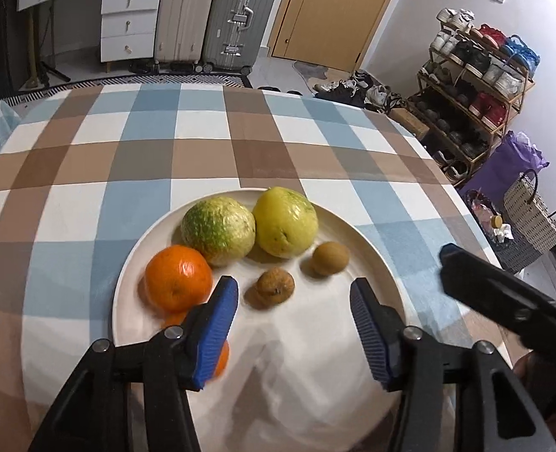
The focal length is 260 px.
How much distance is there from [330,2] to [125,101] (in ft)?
7.656

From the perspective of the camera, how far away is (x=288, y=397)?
155mm

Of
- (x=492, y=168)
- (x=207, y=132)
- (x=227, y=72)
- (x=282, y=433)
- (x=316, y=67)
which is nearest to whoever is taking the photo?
(x=282, y=433)

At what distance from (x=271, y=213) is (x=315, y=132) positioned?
23.8 centimetres

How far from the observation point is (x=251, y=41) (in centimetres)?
140.2

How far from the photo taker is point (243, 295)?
19.5 centimetres

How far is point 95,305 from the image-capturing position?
0.157m

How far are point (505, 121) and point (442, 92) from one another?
492 millimetres

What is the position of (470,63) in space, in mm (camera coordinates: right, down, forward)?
(1155, -977, 1009)

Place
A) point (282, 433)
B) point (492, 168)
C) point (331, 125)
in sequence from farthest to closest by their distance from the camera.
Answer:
point (492, 168) → point (331, 125) → point (282, 433)

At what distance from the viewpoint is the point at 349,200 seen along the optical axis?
11.84 inches

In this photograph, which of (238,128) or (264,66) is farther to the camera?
(264,66)

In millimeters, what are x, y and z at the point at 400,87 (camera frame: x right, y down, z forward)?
(1148, -1312, 2000)

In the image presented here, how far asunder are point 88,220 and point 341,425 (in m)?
0.267

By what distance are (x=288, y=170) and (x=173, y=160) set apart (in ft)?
0.443

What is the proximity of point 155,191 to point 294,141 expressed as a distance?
0.651 ft

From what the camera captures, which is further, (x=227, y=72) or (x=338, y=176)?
(x=227, y=72)

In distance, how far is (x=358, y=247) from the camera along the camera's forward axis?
0.750ft

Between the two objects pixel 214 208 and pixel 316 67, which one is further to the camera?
pixel 316 67

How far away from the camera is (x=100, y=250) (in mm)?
183

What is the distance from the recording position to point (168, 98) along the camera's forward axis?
338 millimetres

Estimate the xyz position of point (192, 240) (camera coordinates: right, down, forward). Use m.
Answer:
(-0.060, 0.011, 0.174)

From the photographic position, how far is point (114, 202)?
0.214 m
